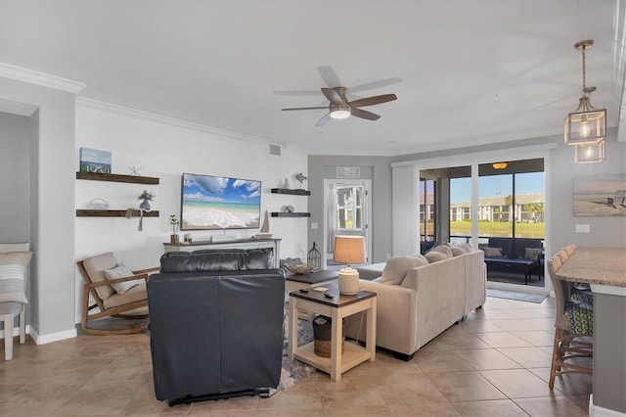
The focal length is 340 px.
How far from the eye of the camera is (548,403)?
2.39 m

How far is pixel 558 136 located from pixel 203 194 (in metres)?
5.77

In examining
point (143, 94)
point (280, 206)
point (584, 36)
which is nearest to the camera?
point (584, 36)

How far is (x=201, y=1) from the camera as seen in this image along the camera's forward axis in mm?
2279

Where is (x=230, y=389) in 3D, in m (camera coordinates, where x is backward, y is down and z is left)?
(-2.38, 1.26, 0.58)

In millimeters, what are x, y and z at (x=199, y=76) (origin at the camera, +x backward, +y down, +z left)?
(-3523, -1359, 1177)

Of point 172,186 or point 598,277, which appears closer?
point 598,277

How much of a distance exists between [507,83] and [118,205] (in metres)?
4.90

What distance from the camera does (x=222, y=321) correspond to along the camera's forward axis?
2303mm

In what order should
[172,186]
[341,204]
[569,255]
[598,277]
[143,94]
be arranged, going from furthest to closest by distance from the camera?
1. [341,204]
2. [172,186]
3. [143,94]
4. [569,255]
5. [598,277]

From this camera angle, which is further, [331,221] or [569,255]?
[331,221]

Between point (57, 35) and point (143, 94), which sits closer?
point (57, 35)

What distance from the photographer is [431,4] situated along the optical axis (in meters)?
2.28

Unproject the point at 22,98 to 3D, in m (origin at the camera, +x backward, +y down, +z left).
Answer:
(-3.40, -1.10, 2.90)

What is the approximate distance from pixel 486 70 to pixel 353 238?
209cm

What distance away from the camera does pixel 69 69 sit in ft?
10.9

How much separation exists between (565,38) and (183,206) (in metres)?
4.84

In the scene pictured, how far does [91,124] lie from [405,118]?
4230mm

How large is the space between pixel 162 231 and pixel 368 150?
14.8 feet

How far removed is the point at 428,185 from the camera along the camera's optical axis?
25.1 ft

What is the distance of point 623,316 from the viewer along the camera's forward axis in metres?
2.06

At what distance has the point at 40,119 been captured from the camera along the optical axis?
3.48m

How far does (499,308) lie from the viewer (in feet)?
15.8
